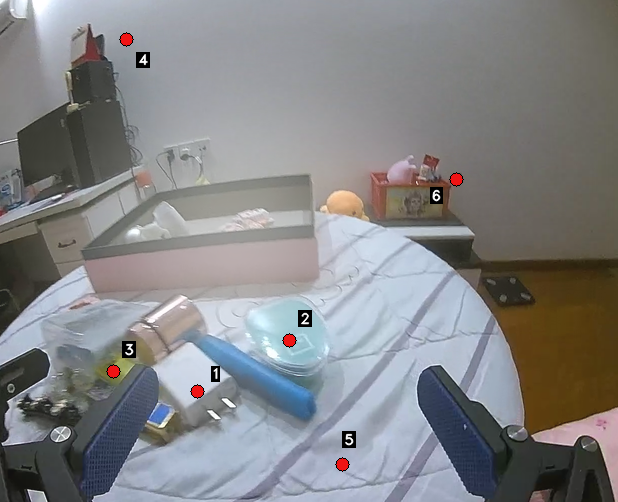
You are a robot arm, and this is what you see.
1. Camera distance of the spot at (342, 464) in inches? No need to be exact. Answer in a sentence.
That's 5 inches.
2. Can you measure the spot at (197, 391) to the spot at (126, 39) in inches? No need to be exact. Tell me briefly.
Just about 66 inches.
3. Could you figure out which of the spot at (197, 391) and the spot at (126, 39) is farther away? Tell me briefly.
The spot at (126, 39), I'd say.
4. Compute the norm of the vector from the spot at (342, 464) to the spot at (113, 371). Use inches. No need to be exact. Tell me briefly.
Just about 7 inches.
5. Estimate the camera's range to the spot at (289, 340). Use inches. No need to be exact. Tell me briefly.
Close to 7 inches.
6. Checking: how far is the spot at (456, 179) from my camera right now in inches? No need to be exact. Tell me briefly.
54 inches, roughly.
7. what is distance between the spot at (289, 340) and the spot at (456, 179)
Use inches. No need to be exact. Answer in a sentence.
It comes to 58 inches.
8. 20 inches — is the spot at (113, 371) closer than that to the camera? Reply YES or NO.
YES
